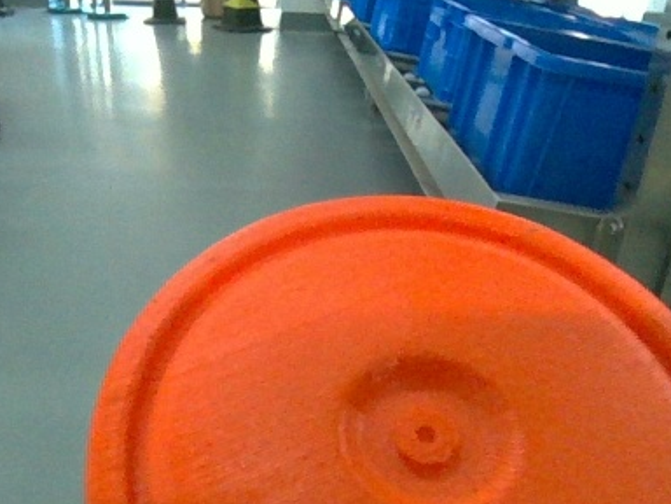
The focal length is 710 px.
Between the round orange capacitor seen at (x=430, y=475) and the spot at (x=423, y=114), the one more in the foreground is the round orange capacitor seen at (x=430, y=475).
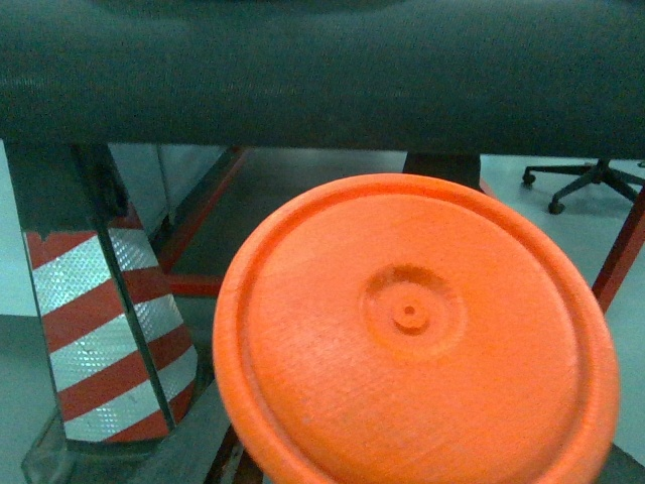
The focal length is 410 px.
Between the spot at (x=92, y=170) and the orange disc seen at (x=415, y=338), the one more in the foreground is the orange disc seen at (x=415, y=338).
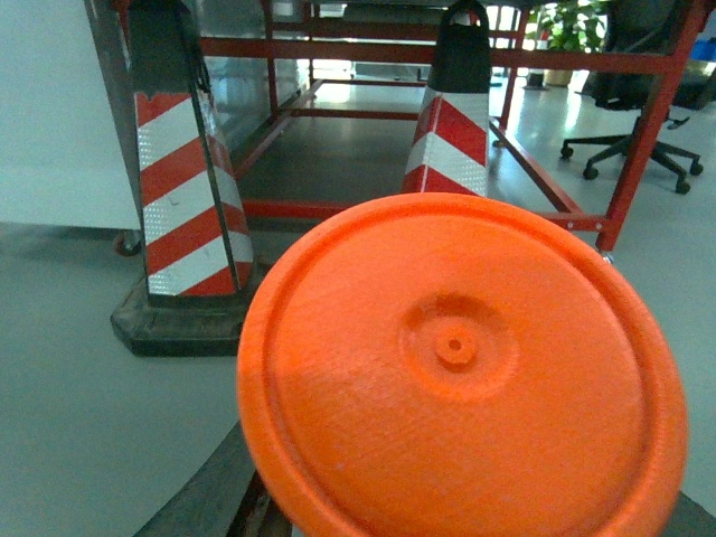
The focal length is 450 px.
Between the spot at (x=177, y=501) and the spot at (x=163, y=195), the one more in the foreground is the spot at (x=177, y=501).
